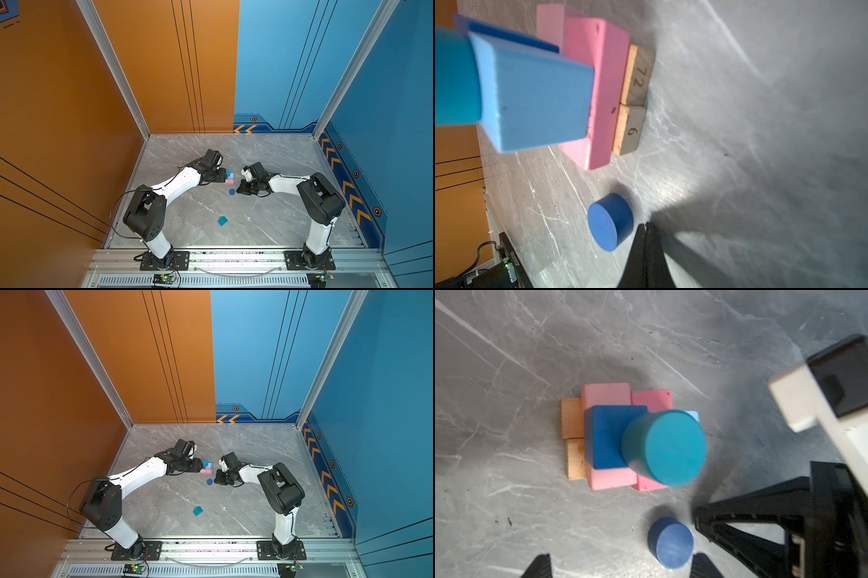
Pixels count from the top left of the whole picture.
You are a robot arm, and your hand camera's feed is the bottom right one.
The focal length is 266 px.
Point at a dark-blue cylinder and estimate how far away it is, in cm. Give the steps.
Pixel: (671, 543)
Opposite edges: (655, 557), (687, 526)
Size in pixels = sqrt((687 - 655)^2 + (557 - 526)^2) = 45 px
Physical size ≈ 3.0 cm
Depth = focal length * physical size / size in pixels = 266 * 3.0 / 45 = 17.7 cm
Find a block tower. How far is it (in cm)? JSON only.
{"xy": [605, 393], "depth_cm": 16.4}
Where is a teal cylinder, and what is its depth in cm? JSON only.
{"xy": [664, 449], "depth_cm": 10.8}
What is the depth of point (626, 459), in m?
0.128
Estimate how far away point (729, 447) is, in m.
0.225
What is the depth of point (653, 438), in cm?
10.7
